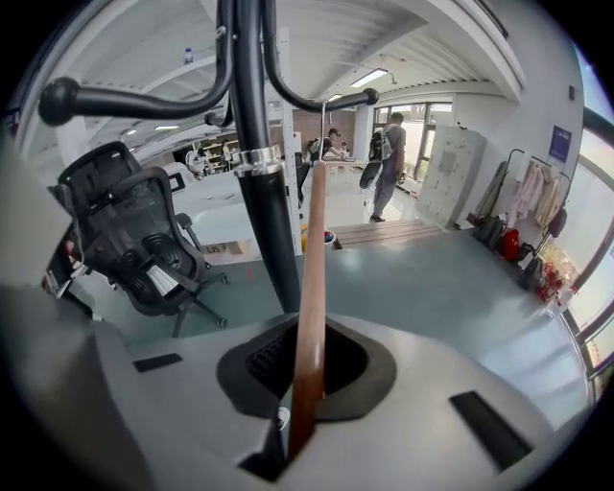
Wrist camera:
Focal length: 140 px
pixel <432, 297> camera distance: 0.96 metres
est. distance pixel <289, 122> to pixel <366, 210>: 2.32 metres
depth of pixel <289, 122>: 0.70 metres
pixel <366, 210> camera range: 2.66 metres
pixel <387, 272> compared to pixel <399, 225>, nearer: Pixel <387, 272>
